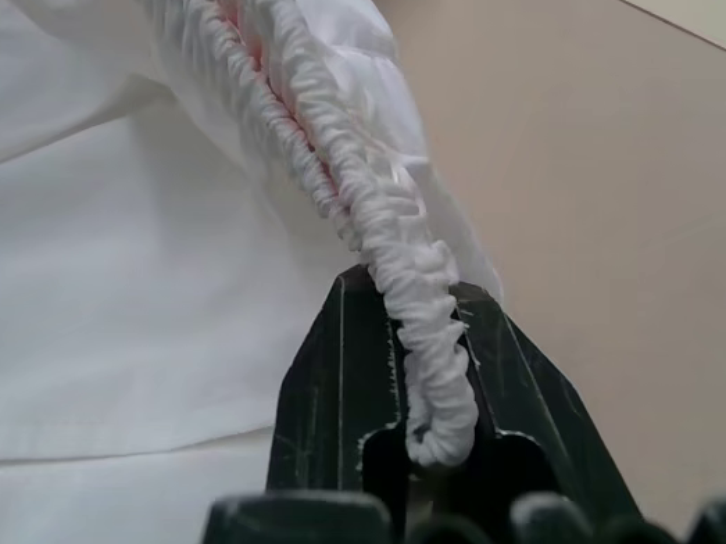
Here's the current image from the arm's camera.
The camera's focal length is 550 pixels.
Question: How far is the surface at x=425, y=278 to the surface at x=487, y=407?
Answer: 1.7 cm.

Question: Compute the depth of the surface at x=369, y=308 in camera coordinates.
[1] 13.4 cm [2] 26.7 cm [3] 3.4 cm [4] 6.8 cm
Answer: 4

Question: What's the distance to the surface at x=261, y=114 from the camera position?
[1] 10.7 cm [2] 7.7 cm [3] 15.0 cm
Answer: 2

